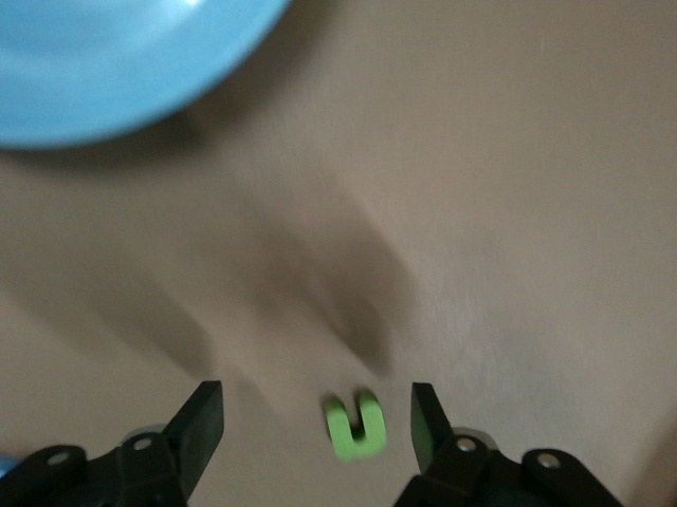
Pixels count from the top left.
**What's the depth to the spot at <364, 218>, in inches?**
6.3 inches.

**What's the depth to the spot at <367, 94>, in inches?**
6.0 inches.

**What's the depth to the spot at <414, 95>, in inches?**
6.0 inches.

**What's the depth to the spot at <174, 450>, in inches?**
4.6 inches.

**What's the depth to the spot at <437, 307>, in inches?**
6.7 inches.

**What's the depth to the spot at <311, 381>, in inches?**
6.9 inches.

